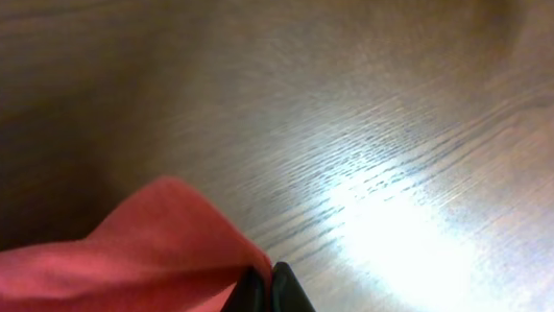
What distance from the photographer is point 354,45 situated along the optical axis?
8.28 inches

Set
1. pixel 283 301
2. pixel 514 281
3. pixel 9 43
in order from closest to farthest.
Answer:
1. pixel 283 301
2. pixel 9 43
3. pixel 514 281

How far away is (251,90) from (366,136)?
85mm

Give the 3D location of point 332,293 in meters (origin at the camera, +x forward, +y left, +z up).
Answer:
(0.233, -0.038, -0.095)

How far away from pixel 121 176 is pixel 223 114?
61 millimetres

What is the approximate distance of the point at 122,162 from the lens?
16.5 centimetres

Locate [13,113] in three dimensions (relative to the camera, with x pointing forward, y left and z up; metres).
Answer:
(0.143, 0.114, 0.019)

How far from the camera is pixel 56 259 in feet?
0.461

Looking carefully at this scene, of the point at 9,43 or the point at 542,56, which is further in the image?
the point at 542,56

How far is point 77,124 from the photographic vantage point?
0.154m

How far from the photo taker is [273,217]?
205 millimetres

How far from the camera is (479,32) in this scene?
255 mm

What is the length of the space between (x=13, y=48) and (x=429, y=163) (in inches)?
10.10

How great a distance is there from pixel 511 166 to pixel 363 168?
0.163 m

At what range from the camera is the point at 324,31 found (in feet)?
0.658

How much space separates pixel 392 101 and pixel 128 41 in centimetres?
16.5

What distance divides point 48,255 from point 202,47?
0.119m

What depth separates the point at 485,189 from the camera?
28.6 centimetres

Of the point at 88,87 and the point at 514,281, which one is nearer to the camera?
the point at 88,87

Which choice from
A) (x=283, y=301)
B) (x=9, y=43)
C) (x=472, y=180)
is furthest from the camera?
(x=472, y=180)

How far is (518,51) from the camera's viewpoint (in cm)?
27.7

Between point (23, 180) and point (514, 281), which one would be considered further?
point (514, 281)

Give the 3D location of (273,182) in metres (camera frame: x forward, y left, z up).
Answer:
(0.201, 0.002, -0.015)
